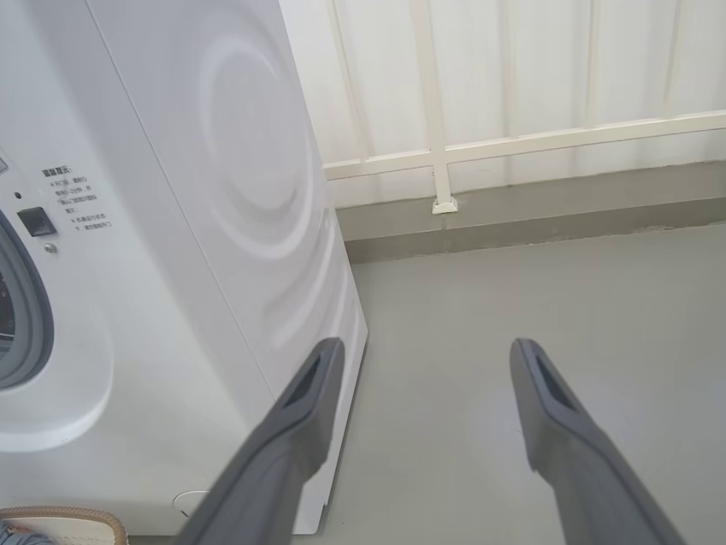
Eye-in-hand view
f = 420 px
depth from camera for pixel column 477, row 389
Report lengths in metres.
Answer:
0.677 metres
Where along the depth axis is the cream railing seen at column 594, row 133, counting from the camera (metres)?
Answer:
0.965 metres
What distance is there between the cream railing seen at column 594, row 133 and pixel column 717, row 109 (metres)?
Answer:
0.302 metres
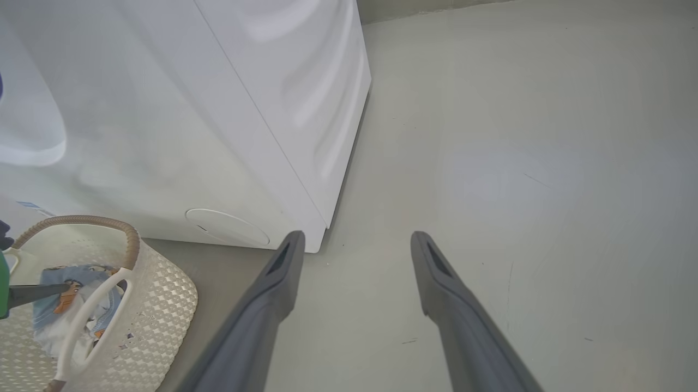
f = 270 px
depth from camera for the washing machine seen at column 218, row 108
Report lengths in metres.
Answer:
0.192 metres
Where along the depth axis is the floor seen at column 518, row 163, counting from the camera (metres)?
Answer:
0.382 metres
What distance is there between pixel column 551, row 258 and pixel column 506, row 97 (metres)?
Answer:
0.301 metres
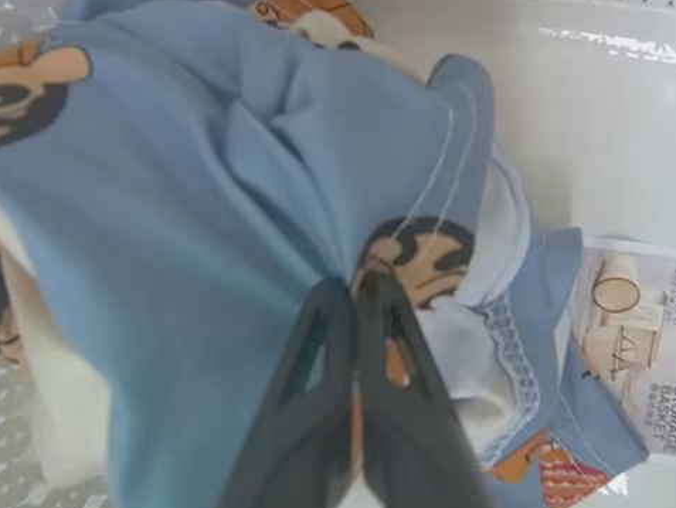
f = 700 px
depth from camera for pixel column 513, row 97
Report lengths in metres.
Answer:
0.175 metres
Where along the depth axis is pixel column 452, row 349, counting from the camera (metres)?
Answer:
0.145 metres
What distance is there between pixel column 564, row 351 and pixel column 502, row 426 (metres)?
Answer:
0.031 metres
